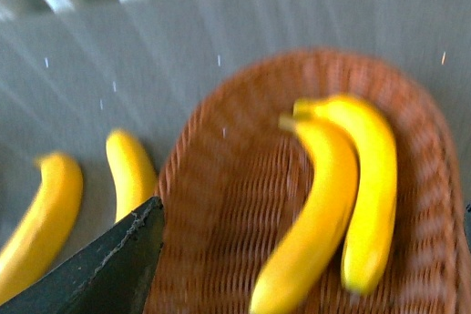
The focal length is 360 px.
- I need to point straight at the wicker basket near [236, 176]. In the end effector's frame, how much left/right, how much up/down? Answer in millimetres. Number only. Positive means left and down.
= +56, +152
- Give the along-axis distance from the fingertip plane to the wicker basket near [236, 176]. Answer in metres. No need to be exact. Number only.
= 0.21
